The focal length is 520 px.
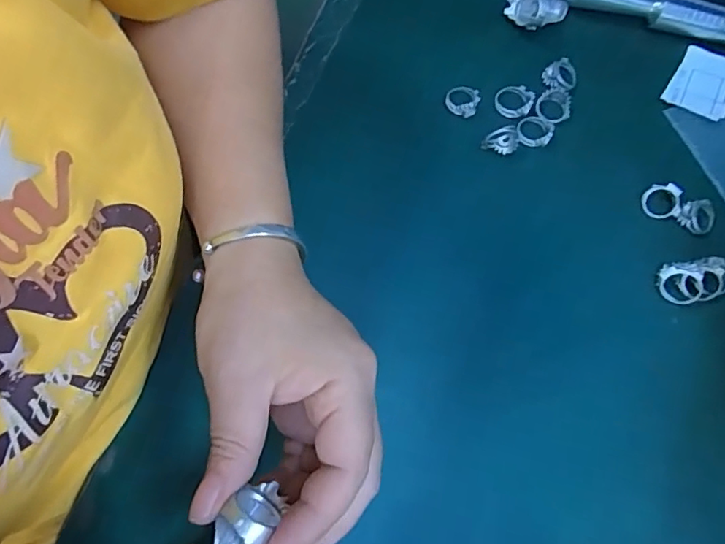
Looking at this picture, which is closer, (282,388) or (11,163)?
(11,163)

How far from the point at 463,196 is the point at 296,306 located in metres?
0.17

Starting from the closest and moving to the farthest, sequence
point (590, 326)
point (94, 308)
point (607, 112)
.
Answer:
point (94, 308), point (590, 326), point (607, 112)

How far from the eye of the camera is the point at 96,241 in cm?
18.0

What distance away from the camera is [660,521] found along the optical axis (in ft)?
0.98

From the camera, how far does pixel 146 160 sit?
196mm

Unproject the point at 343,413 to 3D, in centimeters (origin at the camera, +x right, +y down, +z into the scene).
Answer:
(-0.7, 5.1, 19.3)

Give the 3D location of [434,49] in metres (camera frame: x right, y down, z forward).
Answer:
(0.050, -0.157, 0.363)

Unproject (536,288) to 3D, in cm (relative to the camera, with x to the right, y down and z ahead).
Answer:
(10.2, 1.0, 31.9)

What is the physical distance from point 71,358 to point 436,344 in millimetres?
196

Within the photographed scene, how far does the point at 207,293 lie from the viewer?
8.43 inches

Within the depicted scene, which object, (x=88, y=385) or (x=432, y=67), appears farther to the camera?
(x=432, y=67)

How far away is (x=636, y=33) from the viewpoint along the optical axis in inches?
14.58

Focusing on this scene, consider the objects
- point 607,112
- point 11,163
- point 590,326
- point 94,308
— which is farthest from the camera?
point 607,112

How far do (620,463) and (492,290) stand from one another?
0.380 ft

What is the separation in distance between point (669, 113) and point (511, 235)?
13.9cm

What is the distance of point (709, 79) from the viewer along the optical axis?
35.6cm

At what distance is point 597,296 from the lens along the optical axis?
12.61 inches

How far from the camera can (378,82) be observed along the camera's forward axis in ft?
1.15

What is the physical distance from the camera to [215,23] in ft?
0.83

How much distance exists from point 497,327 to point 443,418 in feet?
0.20

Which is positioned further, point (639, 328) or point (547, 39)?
point (547, 39)

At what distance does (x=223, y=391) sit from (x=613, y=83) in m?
0.33
